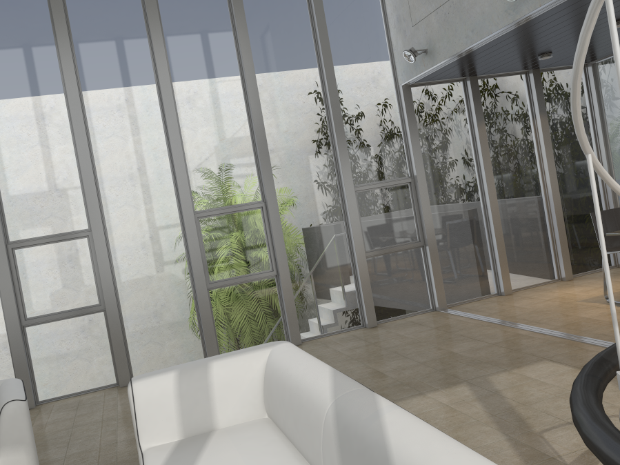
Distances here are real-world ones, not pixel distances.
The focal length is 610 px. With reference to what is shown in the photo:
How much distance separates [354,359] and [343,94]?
10.1ft

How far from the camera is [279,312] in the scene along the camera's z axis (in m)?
6.77

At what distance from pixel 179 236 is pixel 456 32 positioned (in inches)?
136

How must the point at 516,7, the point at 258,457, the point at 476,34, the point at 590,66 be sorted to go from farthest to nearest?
the point at 590,66 > the point at 476,34 > the point at 516,7 > the point at 258,457

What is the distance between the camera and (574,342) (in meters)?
5.05

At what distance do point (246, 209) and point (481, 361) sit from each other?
2.99 m

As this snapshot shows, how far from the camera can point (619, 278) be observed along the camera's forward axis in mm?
7381

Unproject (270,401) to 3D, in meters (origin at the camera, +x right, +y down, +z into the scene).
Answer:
(-0.21, 0.88, 3.19)

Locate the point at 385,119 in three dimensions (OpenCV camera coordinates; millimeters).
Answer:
(891, -1326, 7188)

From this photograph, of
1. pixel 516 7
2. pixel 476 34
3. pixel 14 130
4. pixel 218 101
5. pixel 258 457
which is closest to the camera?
pixel 258 457

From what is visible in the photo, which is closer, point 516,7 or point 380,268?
point 516,7

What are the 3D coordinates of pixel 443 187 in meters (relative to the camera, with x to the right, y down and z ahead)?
(1.61, -0.55, 7.40)

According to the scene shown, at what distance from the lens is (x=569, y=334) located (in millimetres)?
5289

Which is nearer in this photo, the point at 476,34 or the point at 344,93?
the point at 476,34

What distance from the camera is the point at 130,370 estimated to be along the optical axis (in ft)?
20.6

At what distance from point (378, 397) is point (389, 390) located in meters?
2.44

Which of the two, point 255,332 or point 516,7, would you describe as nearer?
point 516,7

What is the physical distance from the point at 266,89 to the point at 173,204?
164cm

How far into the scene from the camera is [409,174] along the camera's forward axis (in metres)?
7.27

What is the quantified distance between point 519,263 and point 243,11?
4.49 metres

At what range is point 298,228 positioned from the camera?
6.85m

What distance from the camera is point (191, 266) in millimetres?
6440

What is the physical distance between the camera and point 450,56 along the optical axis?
6.09 m
